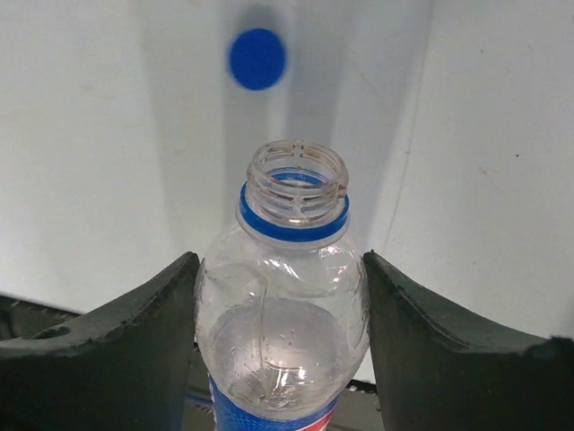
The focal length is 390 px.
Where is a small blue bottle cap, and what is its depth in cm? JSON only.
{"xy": [256, 49], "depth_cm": 20.2}
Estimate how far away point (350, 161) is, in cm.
21.9
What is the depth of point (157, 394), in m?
0.10
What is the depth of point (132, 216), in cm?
27.3
